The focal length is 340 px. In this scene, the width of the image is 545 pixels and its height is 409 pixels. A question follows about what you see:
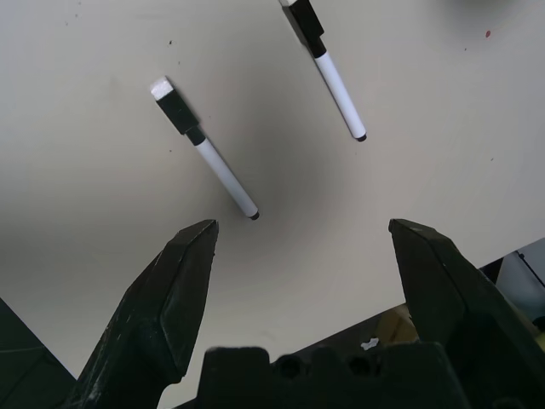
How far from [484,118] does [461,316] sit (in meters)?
0.244

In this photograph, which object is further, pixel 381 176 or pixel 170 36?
pixel 381 176

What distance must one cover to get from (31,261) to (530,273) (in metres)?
2.160

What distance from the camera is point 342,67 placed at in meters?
0.203

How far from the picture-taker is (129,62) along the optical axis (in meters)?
0.163

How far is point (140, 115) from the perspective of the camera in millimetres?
177

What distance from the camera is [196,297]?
3.97 inches

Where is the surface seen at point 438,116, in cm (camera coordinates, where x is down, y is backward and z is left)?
(-6.5, -24.8, -12.6)

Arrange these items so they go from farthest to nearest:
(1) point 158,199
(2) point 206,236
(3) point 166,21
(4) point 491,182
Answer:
1. (4) point 491,182
2. (1) point 158,199
3. (3) point 166,21
4. (2) point 206,236

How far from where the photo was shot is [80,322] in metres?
0.227

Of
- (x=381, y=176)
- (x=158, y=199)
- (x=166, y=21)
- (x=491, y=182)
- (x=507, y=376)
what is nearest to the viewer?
(x=507, y=376)

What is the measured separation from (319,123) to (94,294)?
0.185m

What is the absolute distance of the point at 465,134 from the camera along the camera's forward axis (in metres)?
0.266

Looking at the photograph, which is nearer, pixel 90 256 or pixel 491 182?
pixel 90 256

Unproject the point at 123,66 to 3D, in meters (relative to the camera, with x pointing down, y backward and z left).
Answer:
(-0.067, -0.163, 0.071)

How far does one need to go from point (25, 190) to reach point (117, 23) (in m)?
0.098

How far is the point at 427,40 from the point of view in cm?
21.4

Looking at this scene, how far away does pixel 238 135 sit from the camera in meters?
0.201

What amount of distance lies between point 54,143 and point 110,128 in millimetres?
28

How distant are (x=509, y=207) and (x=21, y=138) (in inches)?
16.04

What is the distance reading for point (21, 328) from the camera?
0.216 m

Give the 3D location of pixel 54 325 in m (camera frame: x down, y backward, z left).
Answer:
(0.081, -0.221, 0.143)
